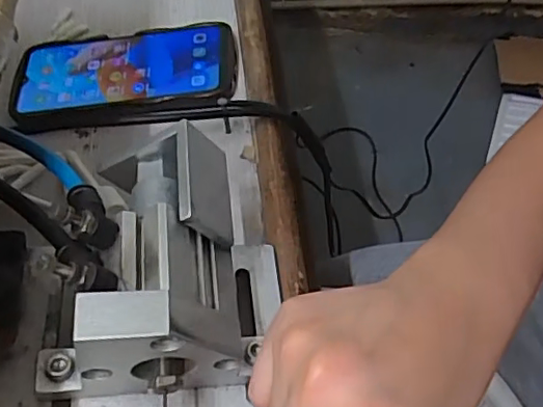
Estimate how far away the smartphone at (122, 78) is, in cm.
45.5
